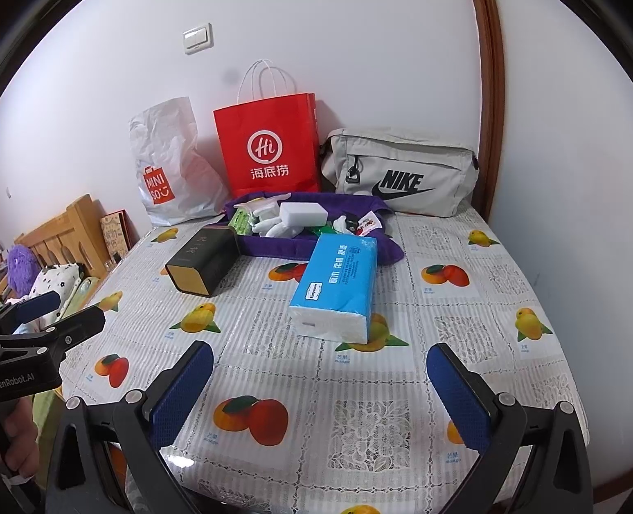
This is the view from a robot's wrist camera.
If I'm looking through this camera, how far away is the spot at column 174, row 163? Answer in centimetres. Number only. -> 49
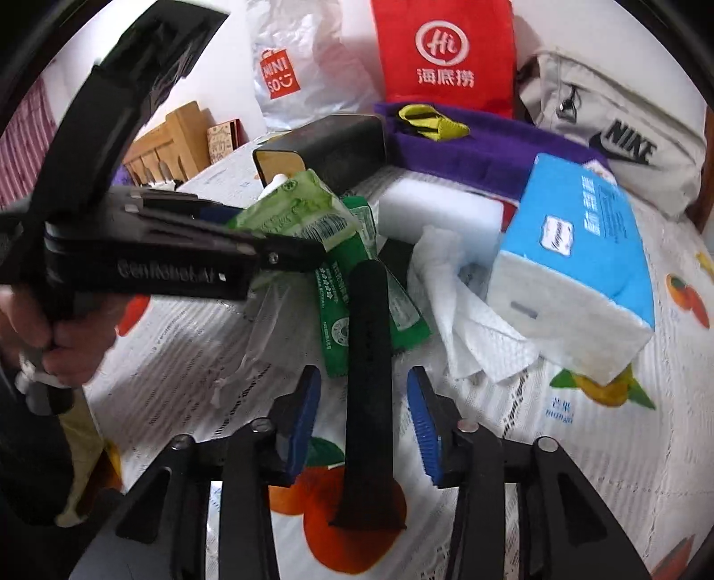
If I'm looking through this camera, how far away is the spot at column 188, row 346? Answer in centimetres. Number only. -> 16
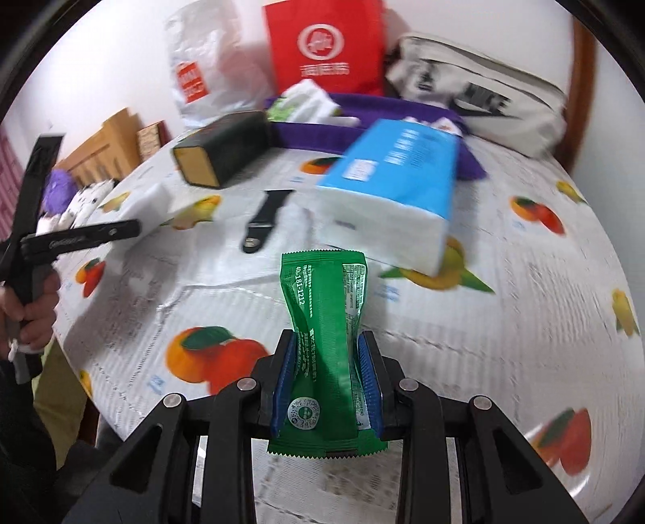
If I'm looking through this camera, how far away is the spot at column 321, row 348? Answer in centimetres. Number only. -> 11
